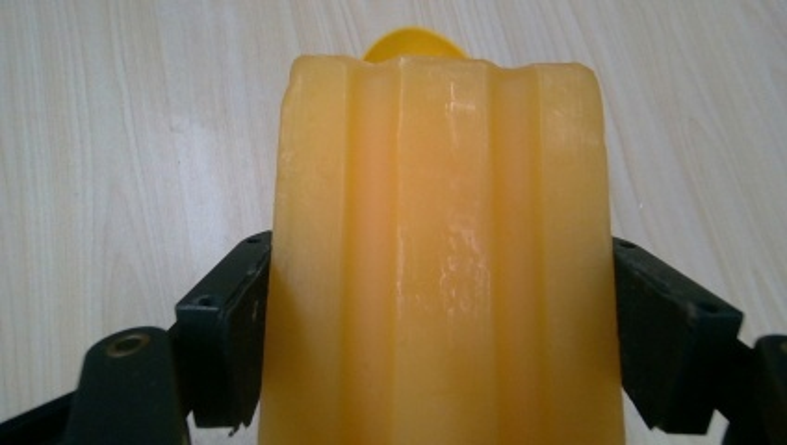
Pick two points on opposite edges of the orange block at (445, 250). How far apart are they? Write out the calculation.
True span ≈ 6.7 cm
Edge pixels: (273, 250), (611, 250)
Apparent span = 611 − 273 = 338 px
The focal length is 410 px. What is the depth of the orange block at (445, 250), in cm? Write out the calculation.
Depth = focal length × true span ÷ apparent span = 410 × 6.7 ÷ 338 = 8.1 cm
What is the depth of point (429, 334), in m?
0.075
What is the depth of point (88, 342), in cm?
21.5
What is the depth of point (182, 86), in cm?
24.6
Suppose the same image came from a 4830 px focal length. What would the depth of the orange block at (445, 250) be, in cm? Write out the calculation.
Depth = focal length × true span ÷ apparent span = 4830 × 6.7 ÷ 338 = 95.7 cm
